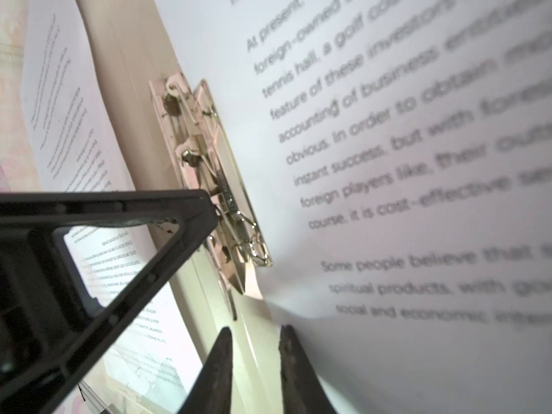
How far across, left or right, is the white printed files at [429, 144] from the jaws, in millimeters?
It's 40 mm to the right.

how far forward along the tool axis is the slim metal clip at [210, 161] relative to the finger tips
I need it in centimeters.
Around 3.0 cm to go.

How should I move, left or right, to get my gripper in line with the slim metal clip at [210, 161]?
It's left for the slim metal clip at [210, 161].

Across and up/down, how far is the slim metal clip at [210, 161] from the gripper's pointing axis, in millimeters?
It's 17 mm to the left and 61 mm up in the gripper's frame.

